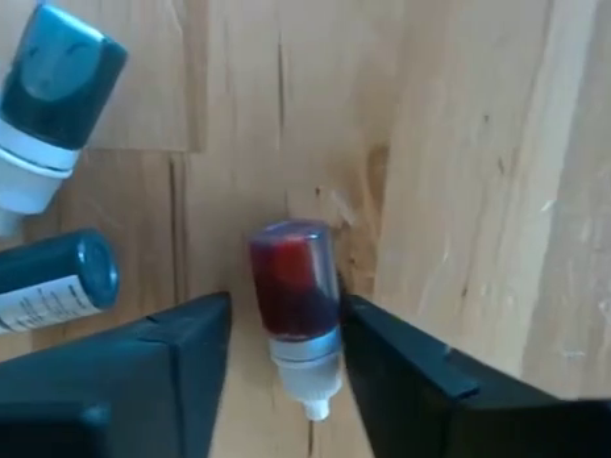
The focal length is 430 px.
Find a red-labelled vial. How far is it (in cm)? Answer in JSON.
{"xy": [291, 254], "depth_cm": 8.7}
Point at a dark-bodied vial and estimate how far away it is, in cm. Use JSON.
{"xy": [44, 283], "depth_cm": 8.6}
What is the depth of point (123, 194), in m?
0.099
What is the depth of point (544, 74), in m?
0.096
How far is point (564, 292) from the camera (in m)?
0.109
